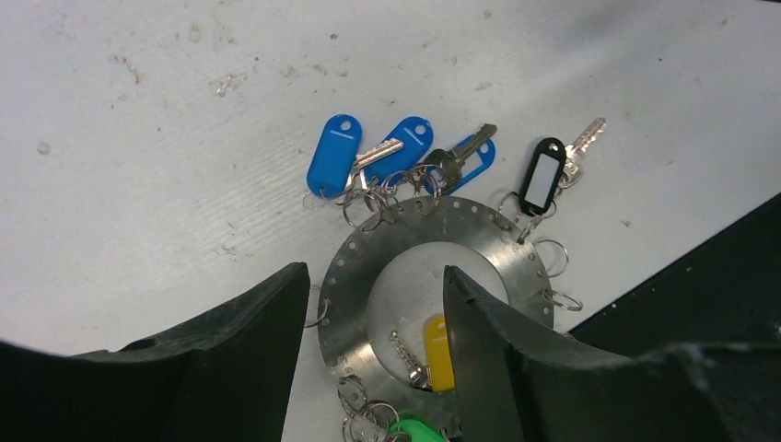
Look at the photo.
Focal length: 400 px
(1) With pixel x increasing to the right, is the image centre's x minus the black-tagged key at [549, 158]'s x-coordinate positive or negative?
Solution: negative
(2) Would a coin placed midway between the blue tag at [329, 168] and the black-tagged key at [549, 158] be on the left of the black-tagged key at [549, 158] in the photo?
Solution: yes
